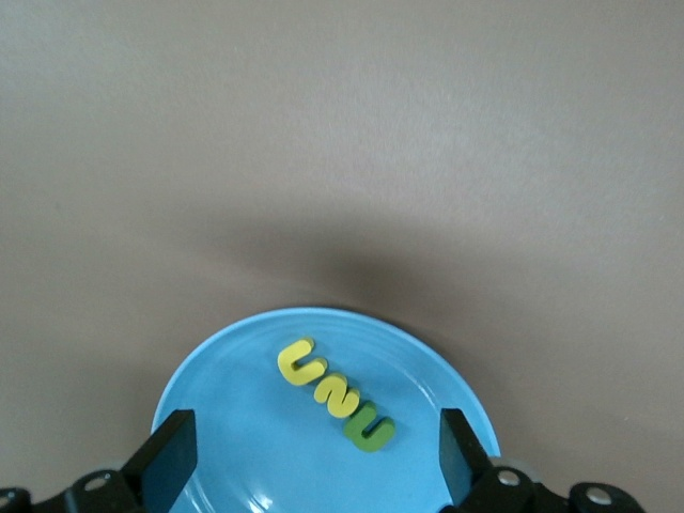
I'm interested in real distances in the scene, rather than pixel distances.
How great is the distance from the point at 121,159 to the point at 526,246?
0.231 meters

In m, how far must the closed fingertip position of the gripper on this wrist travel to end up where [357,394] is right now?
0.071

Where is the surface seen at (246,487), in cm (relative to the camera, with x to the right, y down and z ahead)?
(-6.1, 13.9, 25.3)

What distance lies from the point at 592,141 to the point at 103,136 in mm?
266

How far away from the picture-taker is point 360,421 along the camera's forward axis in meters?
0.233

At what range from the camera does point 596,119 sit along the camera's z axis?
20.4 centimetres

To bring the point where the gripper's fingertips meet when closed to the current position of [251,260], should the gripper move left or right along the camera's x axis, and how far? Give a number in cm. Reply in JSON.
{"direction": "left", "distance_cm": 4.3}

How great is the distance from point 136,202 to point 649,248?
0.922 ft

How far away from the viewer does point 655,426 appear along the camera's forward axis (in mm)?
225

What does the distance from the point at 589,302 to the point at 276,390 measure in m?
0.180

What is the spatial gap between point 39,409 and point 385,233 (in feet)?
0.837

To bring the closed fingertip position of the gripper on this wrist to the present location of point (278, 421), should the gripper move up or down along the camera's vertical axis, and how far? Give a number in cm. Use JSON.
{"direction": "down", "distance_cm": 3.3}

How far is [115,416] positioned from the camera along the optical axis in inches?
10.43

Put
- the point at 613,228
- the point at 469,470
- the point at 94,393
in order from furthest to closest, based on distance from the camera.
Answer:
the point at 94,393 → the point at 613,228 → the point at 469,470

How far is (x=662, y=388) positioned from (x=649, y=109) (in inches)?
5.74

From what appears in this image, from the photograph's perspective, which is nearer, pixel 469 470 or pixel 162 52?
pixel 469 470

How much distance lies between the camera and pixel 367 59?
213 mm

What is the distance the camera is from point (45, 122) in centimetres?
23.9

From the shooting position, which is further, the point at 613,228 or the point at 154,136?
the point at 154,136

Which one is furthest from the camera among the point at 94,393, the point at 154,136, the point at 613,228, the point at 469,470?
the point at 94,393

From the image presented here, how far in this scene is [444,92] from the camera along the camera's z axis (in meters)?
0.211

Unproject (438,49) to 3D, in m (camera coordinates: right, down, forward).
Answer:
(0.047, -0.107, 0.208)

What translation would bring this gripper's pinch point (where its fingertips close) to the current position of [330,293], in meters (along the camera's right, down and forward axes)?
(0.002, -0.044, 0.070)

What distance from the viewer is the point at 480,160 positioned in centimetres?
21.4

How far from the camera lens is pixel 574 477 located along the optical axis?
23.5 centimetres

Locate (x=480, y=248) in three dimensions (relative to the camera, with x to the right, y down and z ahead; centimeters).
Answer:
(7.2, -0.7, 22.1)

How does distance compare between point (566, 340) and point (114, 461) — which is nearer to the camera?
point (566, 340)
